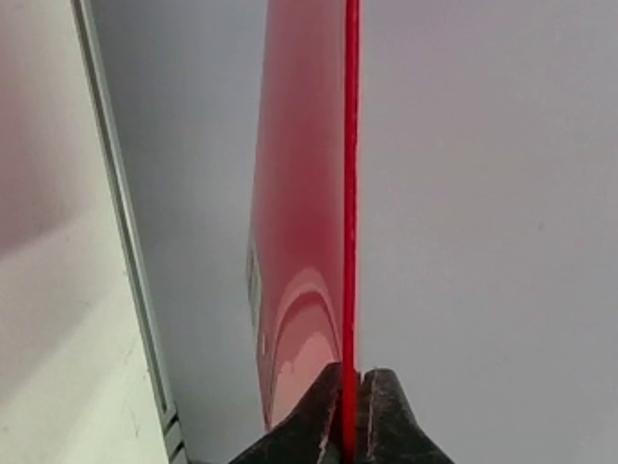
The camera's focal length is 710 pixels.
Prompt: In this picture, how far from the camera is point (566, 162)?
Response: 48.5 cm

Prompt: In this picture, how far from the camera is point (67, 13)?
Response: 46.1 cm

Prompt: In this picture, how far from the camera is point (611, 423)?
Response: 54.5 cm

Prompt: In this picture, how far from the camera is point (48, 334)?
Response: 44.3 cm

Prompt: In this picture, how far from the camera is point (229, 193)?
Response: 55.8 cm

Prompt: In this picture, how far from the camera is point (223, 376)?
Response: 62.6 cm

